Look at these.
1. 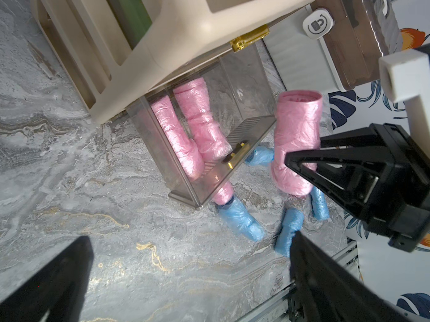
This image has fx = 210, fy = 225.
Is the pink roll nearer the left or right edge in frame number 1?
right
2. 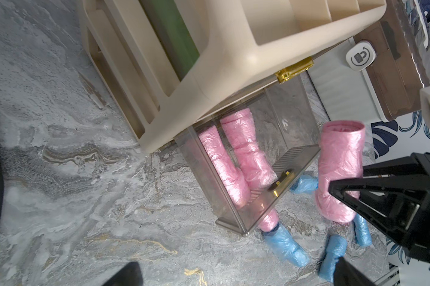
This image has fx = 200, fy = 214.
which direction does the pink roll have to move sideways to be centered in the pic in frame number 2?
left
